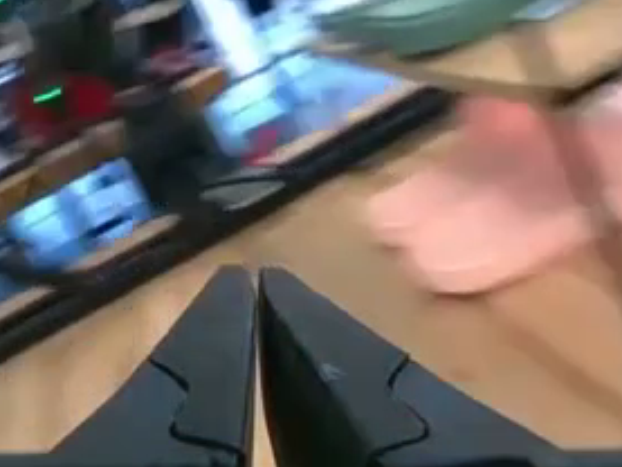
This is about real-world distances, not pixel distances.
How far apart, point to point, are the spot at (191, 248) and the spot at (427, 169)? Roughly is fine. 26 cm
How far apart, point to point, are the spot at (328, 425) and the spot at (416, 234)? Roughly is fine. 47 cm
How far apart, point to point, are the spot at (551, 102) and the spot at (46, 187)? Roughly is fine. 156 cm
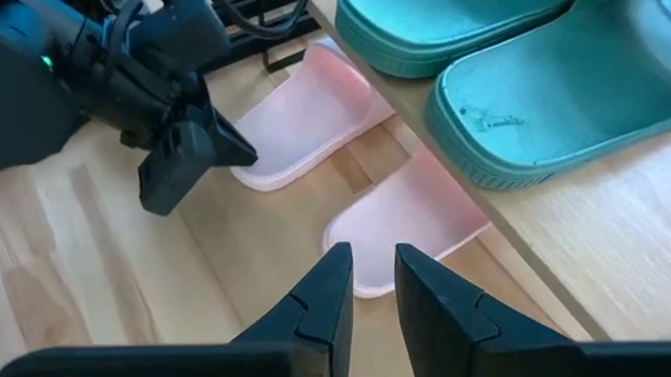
How far apart, point to point, are the spot at (539, 170) and the spot at (119, 172)? Roughly is fine. 35 cm
How far apart, point to point, are the spot at (337, 119) and the spot at (274, 91)? Roughly is fine. 7 cm
How far apart, point to point, are the spot at (530, 69) and the spot at (424, 223)? Roughly is fine. 16 cm
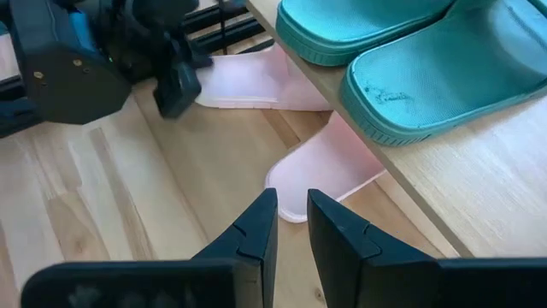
How far apart, point to point, are the spot at (515, 165) and the spot at (74, 14)? Roughly is fine. 36 cm
How far apart, point to point, are the spot at (520, 33) and the spot at (506, 123)? Roughly is fine. 8 cm
How far apart, point to point, are the spot at (361, 268) and the spot at (214, 191)? Roughly is fine. 30 cm
